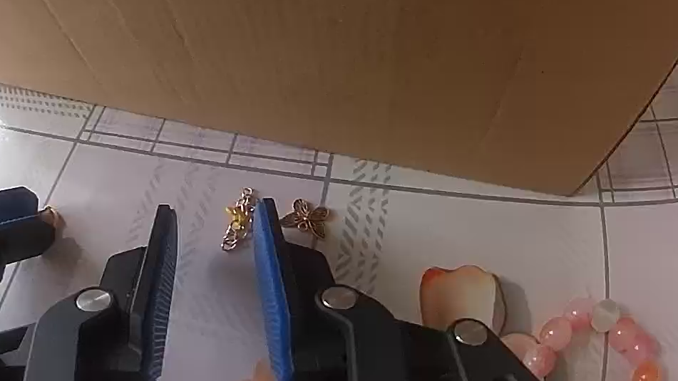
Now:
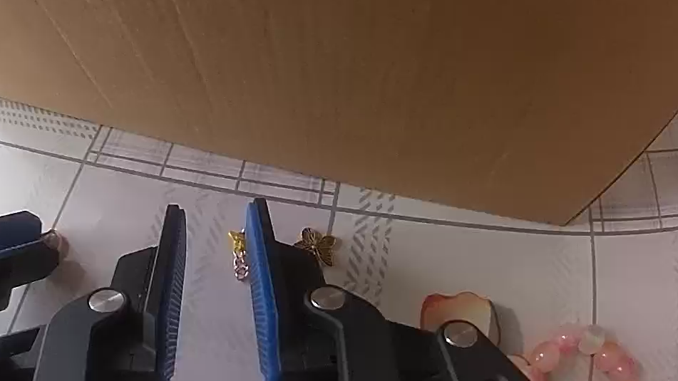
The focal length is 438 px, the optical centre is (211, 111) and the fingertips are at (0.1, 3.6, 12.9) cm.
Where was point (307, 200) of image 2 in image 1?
[299, 171]
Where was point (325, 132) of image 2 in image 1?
[310, 94]
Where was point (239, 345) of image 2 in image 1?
[228, 322]
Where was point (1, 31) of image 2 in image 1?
out of view
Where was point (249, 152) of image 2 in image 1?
[240, 126]
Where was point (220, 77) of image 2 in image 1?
[200, 38]
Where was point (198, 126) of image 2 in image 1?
[186, 96]
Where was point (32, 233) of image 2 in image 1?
[27, 208]
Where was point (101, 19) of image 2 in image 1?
out of view
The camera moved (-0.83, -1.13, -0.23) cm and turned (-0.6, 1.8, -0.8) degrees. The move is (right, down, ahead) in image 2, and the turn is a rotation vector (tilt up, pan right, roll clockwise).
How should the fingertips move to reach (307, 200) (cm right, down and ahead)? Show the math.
In image 1: (299, 171)
Lens distortion: small
Without the rotation = (299, 171) rotated by (0.6, -1.8, 0.8) degrees = (284, 167)
Shift in y = 167 - 200 = -33 px
Pixels from centre = 167 - 111 = 56 px
Depth = (focal length * move down - pixels from centre * move ahead) / shift = (438 * (-1.13) - 56 * (-0.23)) / (-33) = (-494.94 - (-12.88)) / (-33) = -482.06 / (-33) = 14.6 cm
Right of the camera ≈ 3.3 cm
Down from the camera ≈ 3.1 cm
Offset = (right, down, depth) - fingertips = (3.3, 3.1, 14.6) - (0.1, 3.6, 12.9) = (3.2, -0.5, 1.7) cm
Is that point where the fingertips would close? no
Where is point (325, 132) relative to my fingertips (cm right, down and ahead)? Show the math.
In image 1: (310, 94)
Lens distortion: small
Without the rotation = (310, 94) rotated by (0.6, -1.8, 0.8) degrees = (296, 91)
Shift in y = 91 - 132 = -41 px
Pixels from centre = 91 - 111 = -20 px
Depth = (focal length * move down - pixels from centre * move ahead) / shift = (438 * (-1.13) - (-20) * (-0.23)) / (-41) = (-494.94 - 4.6) / (-41) = -499.54 / (-41) = 12.2 cm
Right of the camera = (x - centre x) * depth / focal length = (325 - 211) * 12.2 / 438 = 3.2 cm
Down from the camera = (y - centre y) * depth / focal length = (132 - 111) * 12.2 / 438 = 0.6 cm
Offset = (right, down, depth) - fingertips = (3.2, 0.6, 12.2) - (0.1, 3.6, 12.9) = (3.1, -3.0, -0.7) cm
Is that point where the fingertips would close? no
